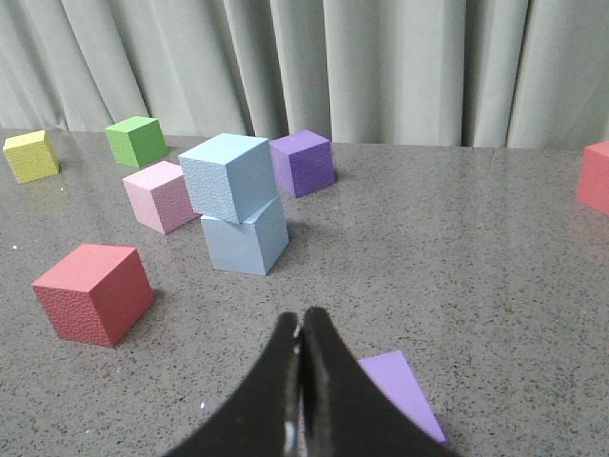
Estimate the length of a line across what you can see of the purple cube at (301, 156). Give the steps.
True span: about 7.9 cm
Endpoints: (294, 134), (313, 192)
Apparent span = sqrt((313 - 294)^2 + (192 - 134)^2) = 61 px
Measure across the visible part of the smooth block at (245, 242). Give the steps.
True span: about 8.3 cm
Endpoints: (208, 251), (288, 232)
Apparent span = sqrt((288 - 208)^2 + (251 - 232)^2) = 82 px
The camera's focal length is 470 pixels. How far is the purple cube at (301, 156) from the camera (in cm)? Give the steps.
Depth = focal length * true span / apparent span = 470 * 7.9 / 61 = 60.9 cm
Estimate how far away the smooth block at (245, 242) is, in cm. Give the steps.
Depth = focal length * true span / apparent span = 470 * 8.3 / 82 = 47.6 cm
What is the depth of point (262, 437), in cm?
6.6
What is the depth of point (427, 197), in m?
0.544
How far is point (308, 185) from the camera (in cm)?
58.7
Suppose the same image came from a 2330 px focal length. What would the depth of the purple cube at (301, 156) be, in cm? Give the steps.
Depth = focal length * true span / apparent span = 2330 * 7.9 / 61 = 301.8 cm
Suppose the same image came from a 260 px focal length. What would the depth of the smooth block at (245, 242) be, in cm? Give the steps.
Depth = focal length * true span / apparent span = 260 * 8.3 / 82 = 26.3 cm
